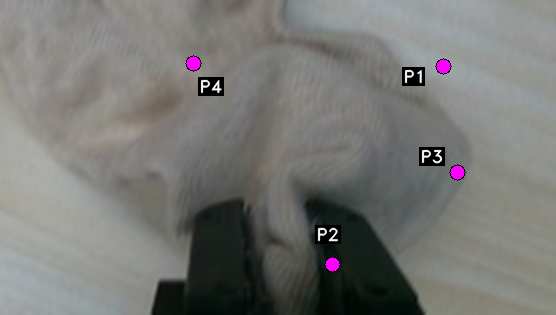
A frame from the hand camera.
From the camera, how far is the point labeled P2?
~3.4 in
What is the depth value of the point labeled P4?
~5.0 in
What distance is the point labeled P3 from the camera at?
~5.7 in
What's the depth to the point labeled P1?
~6.0 in
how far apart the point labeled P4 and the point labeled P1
~2.5 in
